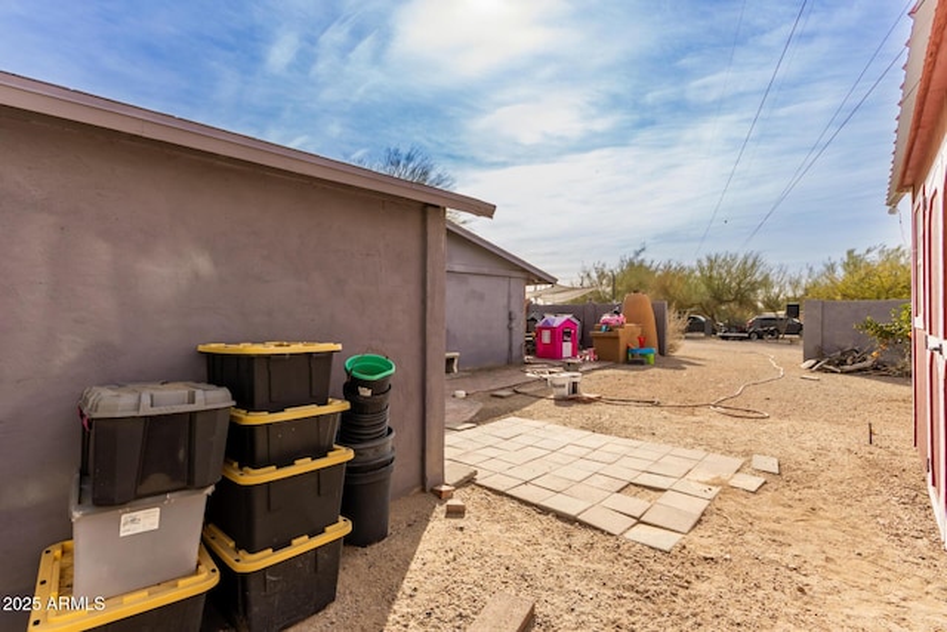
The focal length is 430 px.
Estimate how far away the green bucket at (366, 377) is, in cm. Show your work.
Edges: (344, 369), (395, 369)
Actual size ≈ 36.6 cm
Size in the image = 395 - 344 = 51 px
Distance = focal length × actual size / size in the image = 430 × 36.6 / 51 = 308.6 cm
